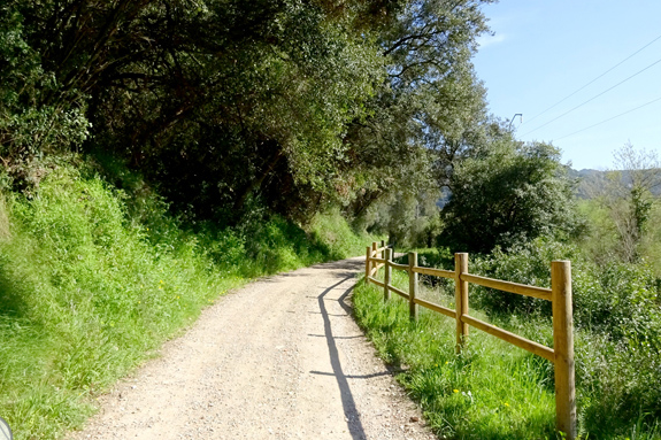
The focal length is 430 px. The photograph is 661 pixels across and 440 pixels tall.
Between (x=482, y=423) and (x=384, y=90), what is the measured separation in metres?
15.8

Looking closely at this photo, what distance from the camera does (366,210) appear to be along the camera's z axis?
35.0 meters

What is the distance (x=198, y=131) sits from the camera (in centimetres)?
1303

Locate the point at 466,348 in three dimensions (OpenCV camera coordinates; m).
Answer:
(1.59, 1.51, 5.09)

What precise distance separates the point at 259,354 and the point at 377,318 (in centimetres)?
247

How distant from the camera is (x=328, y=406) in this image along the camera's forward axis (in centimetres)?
440

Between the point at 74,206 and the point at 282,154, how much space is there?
8.77 metres

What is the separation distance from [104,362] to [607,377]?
5.39 meters

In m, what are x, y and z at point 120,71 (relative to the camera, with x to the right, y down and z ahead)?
(-5.18, -3.65, 10.70)

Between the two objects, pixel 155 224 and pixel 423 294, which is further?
pixel 155 224

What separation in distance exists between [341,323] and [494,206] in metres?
15.1

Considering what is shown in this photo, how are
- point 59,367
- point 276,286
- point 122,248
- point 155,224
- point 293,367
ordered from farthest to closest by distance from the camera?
1. point 276,286
2. point 155,224
3. point 122,248
4. point 293,367
5. point 59,367

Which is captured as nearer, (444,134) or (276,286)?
(276,286)

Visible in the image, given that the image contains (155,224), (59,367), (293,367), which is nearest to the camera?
(59,367)

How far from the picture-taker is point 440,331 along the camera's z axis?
621 centimetres

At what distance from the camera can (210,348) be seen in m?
6.11

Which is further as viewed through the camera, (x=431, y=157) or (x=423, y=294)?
(x=431, y=157)

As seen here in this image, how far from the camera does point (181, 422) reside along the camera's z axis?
3.90m

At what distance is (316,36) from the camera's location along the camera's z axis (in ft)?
29.4

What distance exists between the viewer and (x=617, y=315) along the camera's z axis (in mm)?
7739

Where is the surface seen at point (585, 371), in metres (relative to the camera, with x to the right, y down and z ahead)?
(2.75, 1.63, 4.68)

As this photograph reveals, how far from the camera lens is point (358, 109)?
12.0 meters

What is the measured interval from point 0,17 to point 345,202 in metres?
16.1
